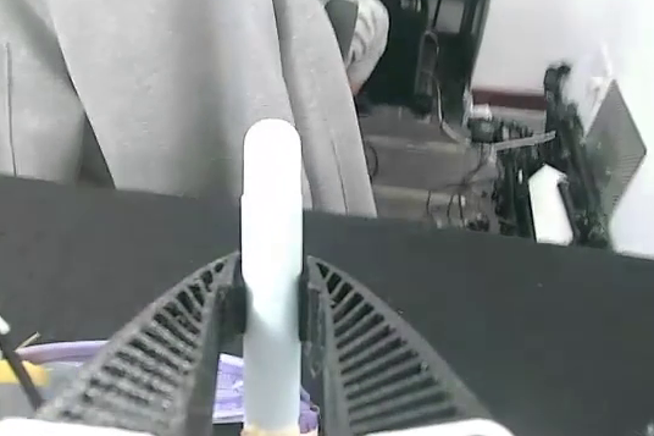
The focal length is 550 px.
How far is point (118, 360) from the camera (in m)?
0.094
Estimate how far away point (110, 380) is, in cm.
9.0
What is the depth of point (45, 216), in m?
0.565
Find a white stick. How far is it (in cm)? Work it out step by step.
Location: (272, 197)
Edges: (247, 298), (298, 297)
Apparent size = sqrt((298 - 247)^2 + (298 - 297)^2) = 51 px
Actual size: about 1.2 cm
Distance from the camera = focal length * actual size / apparent size = 550 * 1.2 / 51 = 12.9 cm
